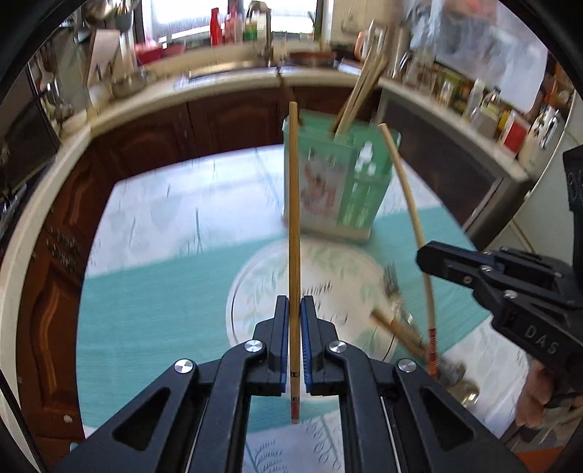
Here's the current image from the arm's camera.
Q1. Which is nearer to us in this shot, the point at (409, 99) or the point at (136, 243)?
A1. point at (136, 243)

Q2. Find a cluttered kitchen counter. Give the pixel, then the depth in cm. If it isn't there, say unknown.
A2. (226, 76), 54 centimeters

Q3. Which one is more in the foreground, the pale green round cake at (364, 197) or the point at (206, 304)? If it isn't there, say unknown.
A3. unknown

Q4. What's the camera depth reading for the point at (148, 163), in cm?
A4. 60

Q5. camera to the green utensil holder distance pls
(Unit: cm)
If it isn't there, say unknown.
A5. 23

